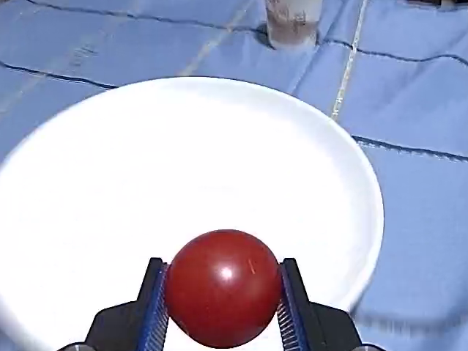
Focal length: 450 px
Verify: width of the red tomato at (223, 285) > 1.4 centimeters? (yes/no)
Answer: yes
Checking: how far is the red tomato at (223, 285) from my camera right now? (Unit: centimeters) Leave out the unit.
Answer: 10.5
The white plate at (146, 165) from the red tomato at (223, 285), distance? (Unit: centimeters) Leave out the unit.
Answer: 24.1
